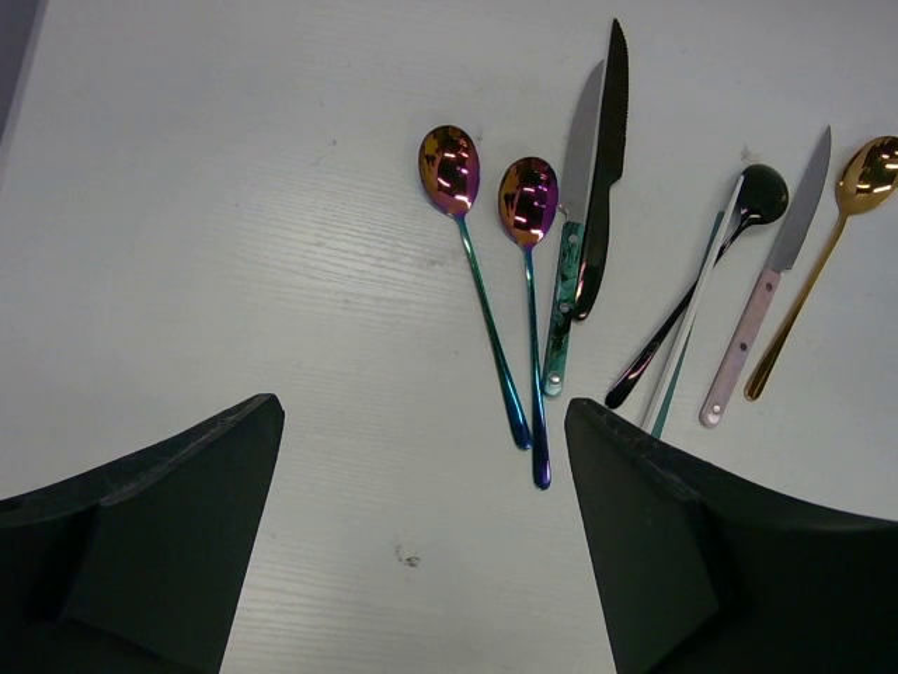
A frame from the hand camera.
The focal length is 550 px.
### Report the distance the pink handle at (744, 351) lies ahead of the fingertips along the gripper's heading. [inches]
5.7

### Q: lateral offset of the black spoon at (758, 194) from the end effector's fingertips. [inches]
right: 8.5

### Estimate how far the green handle at (568, 281) sits to the left or right of the gripper tips. [inches]
right: 3.4

### Operator question: is the pale thin stick at (686, 327) on the right of the gripper?
Yes

### What direction, left or right, puts the gripper in line with the black knife at (606, 155)?
right

### Do we move right or left to line up with the pink handle at (744, 351)?
right

### With 5 inches more along my pointing direction, would I still be short of the black knife at (606, 155)?
Yes

